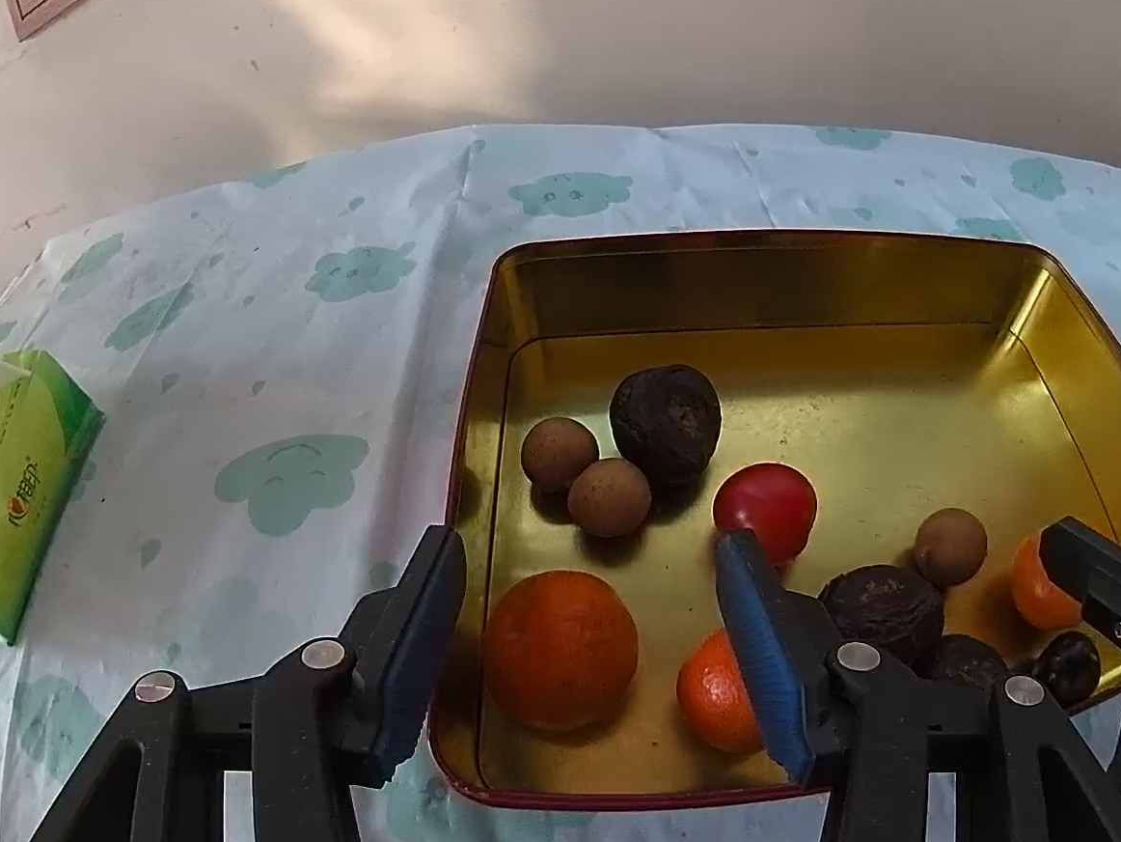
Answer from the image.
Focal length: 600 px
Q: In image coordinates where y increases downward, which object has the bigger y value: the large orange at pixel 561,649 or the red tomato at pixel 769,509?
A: the large orange
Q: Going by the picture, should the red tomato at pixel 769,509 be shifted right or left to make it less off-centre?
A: left
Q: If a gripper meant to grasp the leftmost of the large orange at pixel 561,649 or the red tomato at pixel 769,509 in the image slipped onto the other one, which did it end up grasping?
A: the red tomato
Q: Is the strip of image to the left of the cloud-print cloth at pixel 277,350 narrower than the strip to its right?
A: yes
